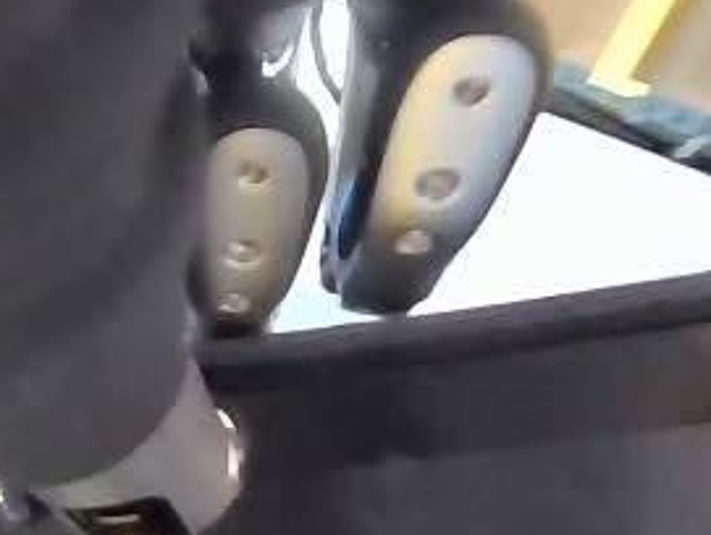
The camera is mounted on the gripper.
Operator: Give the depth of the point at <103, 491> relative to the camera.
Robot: 8.1 cm
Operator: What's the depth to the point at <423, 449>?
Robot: 13.3 cm
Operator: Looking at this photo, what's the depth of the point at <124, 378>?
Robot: 7.2 cm
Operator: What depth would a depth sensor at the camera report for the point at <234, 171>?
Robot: 9.4 cm
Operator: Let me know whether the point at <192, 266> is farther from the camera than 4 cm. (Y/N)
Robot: Y
